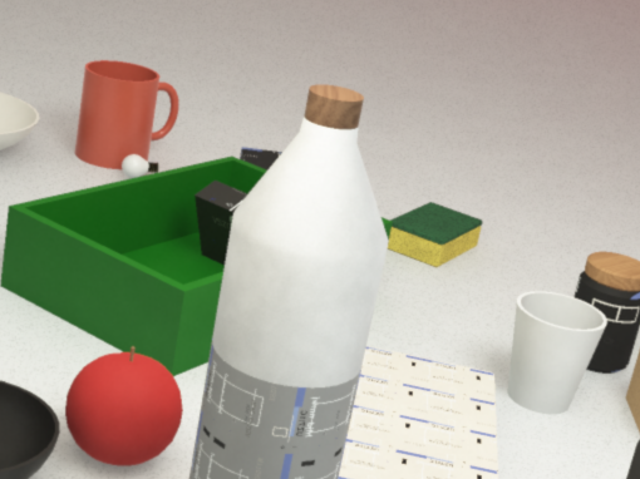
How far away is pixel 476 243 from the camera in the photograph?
4.737ft

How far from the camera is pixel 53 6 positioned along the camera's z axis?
217.2cm

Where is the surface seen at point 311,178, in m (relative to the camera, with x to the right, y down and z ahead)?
(-0.004, -0.032, 0.701)

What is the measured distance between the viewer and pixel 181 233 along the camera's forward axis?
1.310 m

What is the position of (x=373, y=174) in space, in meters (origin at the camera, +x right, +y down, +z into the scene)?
(0.066, -0.080, 1.628)

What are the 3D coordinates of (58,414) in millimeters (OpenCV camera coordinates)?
(-190, 127, 955)

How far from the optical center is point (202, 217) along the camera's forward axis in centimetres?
124.6

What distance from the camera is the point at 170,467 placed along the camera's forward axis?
91.6 cm

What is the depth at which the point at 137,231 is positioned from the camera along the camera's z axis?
1251 mm

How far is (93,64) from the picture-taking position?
4.888ft

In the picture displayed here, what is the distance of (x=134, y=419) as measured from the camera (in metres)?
0.868

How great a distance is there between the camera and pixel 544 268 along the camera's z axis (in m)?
1.424

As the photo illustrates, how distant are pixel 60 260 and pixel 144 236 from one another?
184 millimetres

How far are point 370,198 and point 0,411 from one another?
1.102 feet
